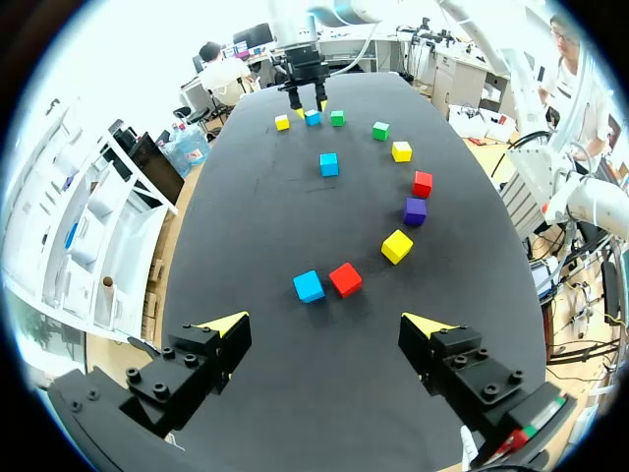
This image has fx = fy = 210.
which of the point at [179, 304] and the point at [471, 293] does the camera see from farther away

the point at [179, 304]

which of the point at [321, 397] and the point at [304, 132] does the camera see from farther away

the point at [304, 132]

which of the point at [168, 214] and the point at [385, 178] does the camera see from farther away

the point at [168, 214]

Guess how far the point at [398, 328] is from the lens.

24 cm

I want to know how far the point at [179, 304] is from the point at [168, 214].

173 cm

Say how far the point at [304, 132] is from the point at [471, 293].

49 cm

